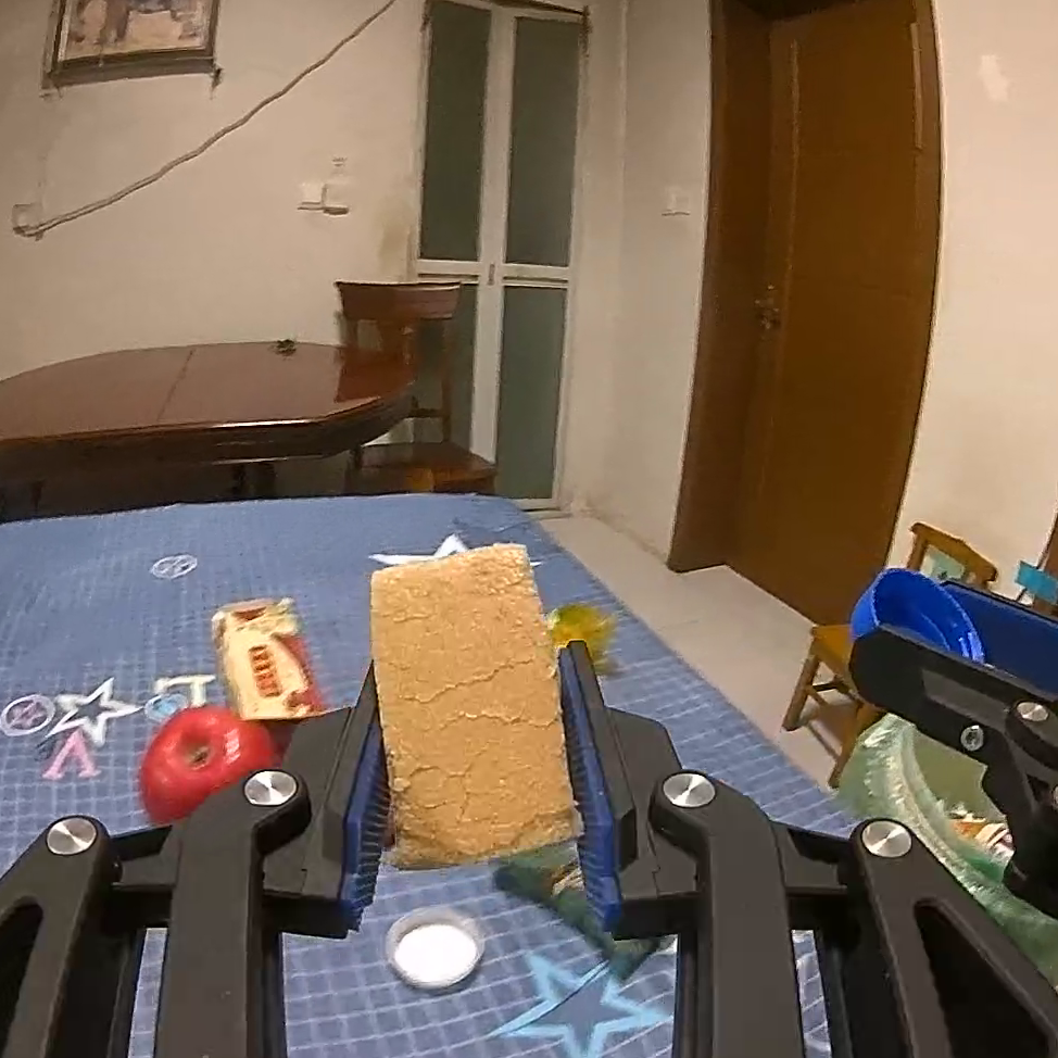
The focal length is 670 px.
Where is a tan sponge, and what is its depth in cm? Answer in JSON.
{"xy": [467, 704], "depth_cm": 9.0}
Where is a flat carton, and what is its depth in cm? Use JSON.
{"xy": [266, 660], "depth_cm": 40.5}
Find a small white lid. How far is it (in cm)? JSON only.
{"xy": [435, 945], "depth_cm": 24.4}
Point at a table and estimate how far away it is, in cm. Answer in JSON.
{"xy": [49, 579], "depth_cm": 51.4}
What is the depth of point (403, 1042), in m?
0.195
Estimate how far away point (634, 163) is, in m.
2.192
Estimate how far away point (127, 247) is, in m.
1.816
